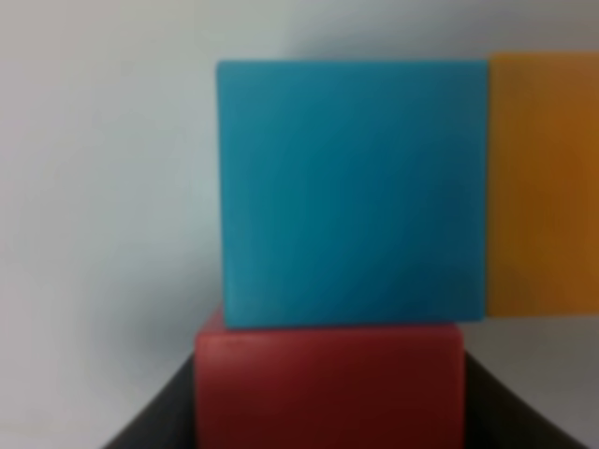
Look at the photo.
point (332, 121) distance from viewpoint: 98 mm
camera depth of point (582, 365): 146 mm
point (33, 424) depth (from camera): 163 mm
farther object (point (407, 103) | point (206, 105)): Point (206, 105)
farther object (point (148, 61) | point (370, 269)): Point (148, 61)
